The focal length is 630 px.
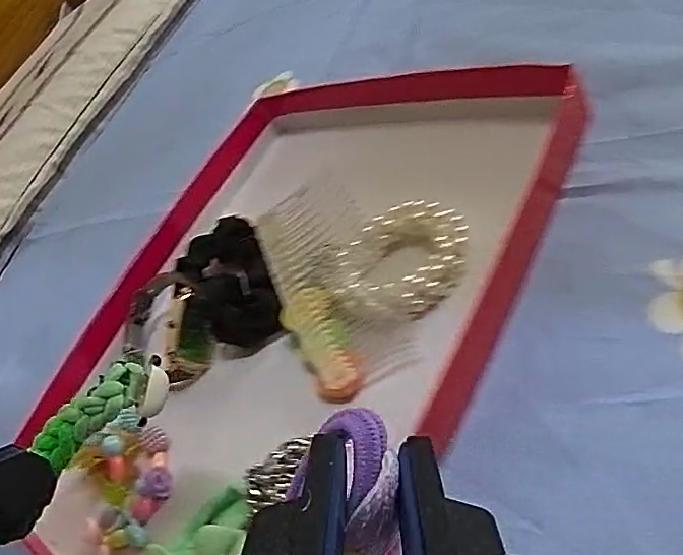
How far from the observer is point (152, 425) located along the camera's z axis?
283 millimetres

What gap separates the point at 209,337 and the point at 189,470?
0.066 m

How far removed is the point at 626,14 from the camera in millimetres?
284

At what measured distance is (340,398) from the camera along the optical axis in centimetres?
23.6

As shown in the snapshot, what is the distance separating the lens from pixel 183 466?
25.7 cm

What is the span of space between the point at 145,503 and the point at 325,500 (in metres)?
0.179

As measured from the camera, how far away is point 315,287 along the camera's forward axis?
25.9cm

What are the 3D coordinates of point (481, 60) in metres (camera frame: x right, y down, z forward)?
(0.077, -0.120, 0.327)

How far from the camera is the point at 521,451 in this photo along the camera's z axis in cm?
18.4

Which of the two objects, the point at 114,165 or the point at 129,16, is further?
the point at 129,16

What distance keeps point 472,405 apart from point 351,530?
0.329ft

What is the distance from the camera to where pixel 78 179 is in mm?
554

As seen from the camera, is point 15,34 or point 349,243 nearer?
point 349,243

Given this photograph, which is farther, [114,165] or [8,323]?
[114,165]

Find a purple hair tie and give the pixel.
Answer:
[367,459]

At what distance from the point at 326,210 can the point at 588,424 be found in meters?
0.136

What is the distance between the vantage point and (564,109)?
0.235m

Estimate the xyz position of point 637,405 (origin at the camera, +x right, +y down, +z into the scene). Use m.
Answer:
(0.090, 0.038, 0.172)
